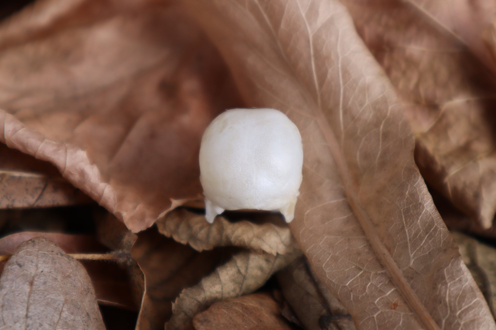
Prompt: please estimate depth for the brown dried leaf at pixel (228, 232)
(Unit: m) Round it.
Response: The camera is 0.09 meters from the brown dried leaf at pixel (228, 232).

